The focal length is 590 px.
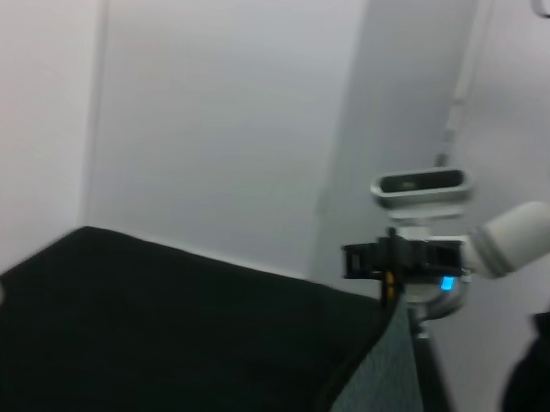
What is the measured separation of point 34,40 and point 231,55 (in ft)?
0.986

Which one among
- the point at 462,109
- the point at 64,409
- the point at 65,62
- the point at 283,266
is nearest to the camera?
the point at 64,409

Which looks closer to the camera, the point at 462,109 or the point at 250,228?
the point at 250,228

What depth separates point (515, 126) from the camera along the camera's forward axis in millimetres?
1125

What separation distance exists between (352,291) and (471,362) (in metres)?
0.304

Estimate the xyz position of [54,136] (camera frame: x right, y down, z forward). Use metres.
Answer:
(-0.312, -0.099, 0.835)

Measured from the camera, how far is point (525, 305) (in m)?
1.036

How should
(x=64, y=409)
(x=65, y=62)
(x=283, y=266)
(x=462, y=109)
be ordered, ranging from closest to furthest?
(x=64, y=409), (x=65, y=62), (x=283, y=266), (x=462, y=109)

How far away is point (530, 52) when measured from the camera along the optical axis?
3.664 ft

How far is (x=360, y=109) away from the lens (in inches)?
39.77

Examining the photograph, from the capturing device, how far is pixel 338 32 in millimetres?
920

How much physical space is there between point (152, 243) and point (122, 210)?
0.074 metres

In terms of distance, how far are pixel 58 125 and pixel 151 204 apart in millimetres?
204

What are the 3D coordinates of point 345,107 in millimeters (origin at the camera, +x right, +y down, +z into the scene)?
(112, -158, 951)

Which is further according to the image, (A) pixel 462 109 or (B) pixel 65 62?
(A) pixel 462 109

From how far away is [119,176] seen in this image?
0.970 metres

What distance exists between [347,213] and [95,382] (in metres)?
0.516

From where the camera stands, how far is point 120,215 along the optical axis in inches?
38.74

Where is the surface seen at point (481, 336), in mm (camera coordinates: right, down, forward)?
(380, 242, 1112)

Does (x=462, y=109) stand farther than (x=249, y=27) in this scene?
Yes

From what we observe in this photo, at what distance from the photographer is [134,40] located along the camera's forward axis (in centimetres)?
93.6

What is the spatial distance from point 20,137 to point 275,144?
385 millimetres

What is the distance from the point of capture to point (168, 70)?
37.05 inches
